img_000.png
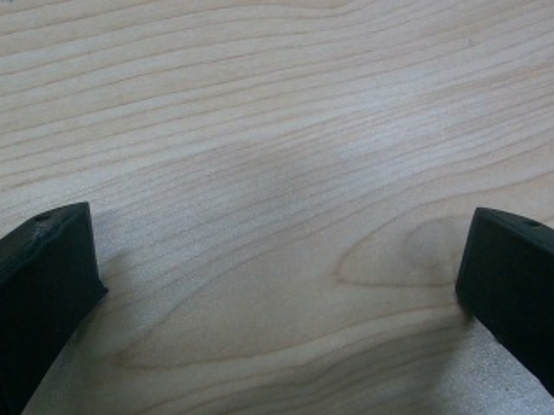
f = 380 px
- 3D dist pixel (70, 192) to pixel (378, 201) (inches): 3
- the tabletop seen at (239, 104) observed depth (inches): 5
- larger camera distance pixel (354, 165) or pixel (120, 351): pixel (354, 165)
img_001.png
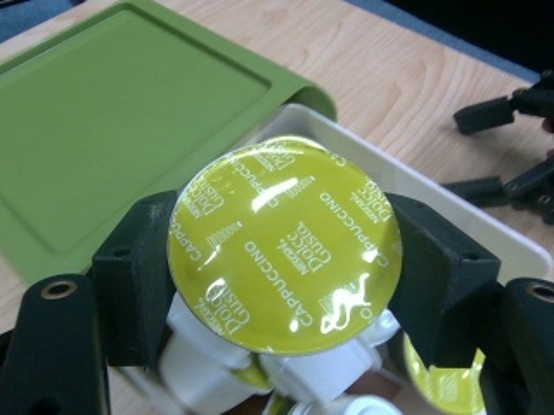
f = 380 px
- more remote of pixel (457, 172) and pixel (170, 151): pixel (457, 172)
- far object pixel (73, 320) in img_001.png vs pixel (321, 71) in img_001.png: pixel (321, 71) in img_001.png
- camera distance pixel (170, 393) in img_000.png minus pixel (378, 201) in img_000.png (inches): -1
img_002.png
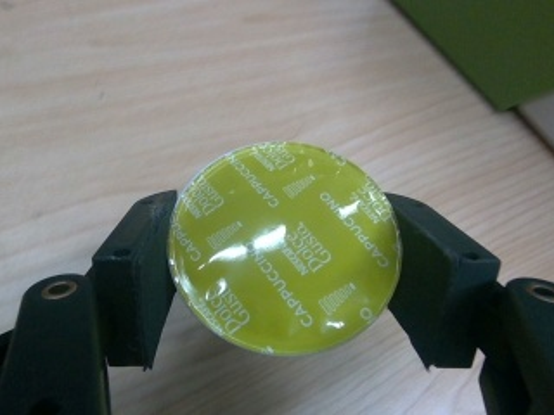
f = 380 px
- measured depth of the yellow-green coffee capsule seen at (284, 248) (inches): 3
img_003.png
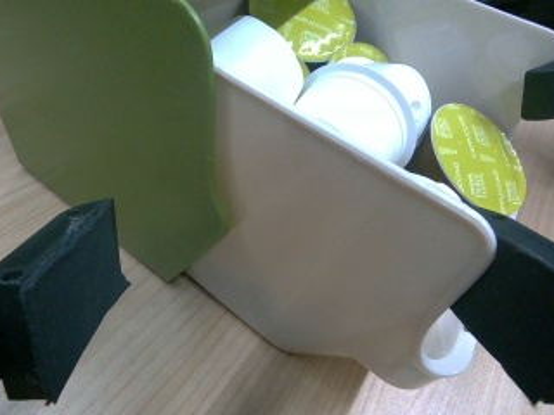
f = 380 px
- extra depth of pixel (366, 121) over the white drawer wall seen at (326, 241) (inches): 2
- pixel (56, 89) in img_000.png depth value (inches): 5
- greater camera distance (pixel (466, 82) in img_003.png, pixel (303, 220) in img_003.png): pixel (466, 82) in img_003.png
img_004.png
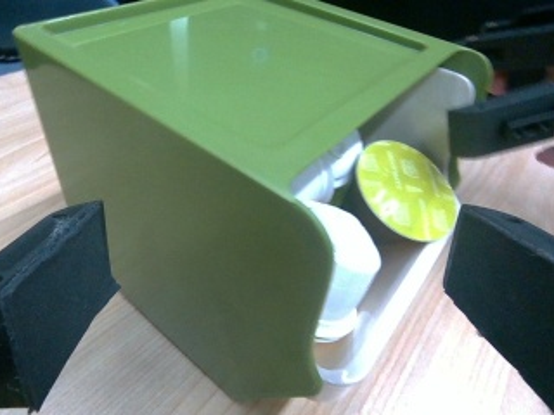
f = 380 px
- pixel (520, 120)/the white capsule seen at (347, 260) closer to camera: white capsule seen at (347, 260)
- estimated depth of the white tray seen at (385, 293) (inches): 6
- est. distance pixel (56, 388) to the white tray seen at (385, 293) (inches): 6
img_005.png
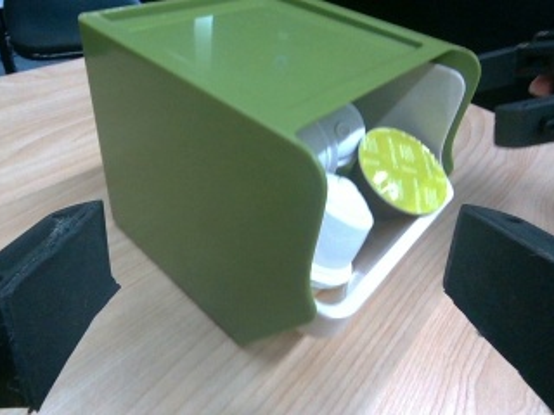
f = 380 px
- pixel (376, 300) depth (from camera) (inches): 9
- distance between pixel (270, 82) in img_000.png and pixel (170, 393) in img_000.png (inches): 4
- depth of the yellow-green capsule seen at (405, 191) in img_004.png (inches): 7
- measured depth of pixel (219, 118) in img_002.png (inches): 7
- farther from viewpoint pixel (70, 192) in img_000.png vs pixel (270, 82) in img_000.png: pixel (270, 82) in img_000.png
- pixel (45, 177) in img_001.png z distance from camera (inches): 5
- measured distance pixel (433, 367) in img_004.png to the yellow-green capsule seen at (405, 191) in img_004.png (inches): 4
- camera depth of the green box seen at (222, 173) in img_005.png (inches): 5
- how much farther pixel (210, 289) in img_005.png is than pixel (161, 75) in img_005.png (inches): 2
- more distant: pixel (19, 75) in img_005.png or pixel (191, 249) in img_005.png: pixel (19, 75) in img_005.png
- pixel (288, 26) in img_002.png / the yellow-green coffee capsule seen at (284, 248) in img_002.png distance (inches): 8
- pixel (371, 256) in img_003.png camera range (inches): 3
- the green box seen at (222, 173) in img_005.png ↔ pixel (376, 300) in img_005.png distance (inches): 6
